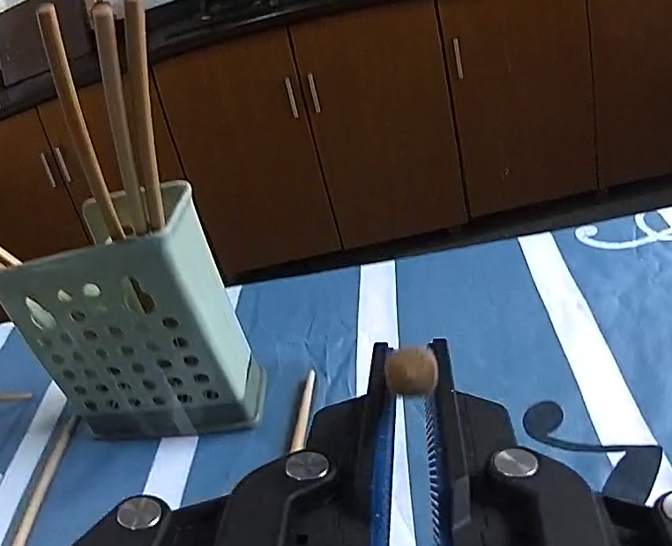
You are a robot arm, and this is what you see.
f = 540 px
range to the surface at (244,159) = 1.5 m.
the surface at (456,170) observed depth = 1.5 m.
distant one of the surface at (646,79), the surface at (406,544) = The surface at (646,79).
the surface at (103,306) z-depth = 0.3 m.
